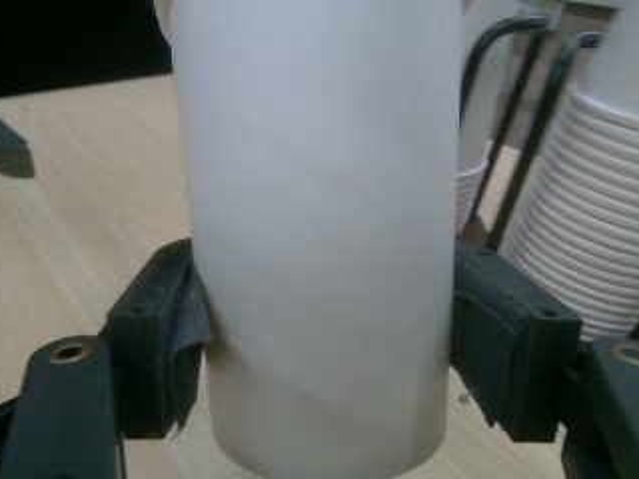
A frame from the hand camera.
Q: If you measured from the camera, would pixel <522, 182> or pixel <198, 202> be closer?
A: Pixel <198, 202>
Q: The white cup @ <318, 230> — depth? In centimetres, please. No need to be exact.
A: 7 cm
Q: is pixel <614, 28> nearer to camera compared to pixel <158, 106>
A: Yep
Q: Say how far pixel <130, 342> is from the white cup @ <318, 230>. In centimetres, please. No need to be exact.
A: 3 cm
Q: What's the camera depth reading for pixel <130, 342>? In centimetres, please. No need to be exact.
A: 6 cm
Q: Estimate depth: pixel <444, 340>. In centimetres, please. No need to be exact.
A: 8 cm
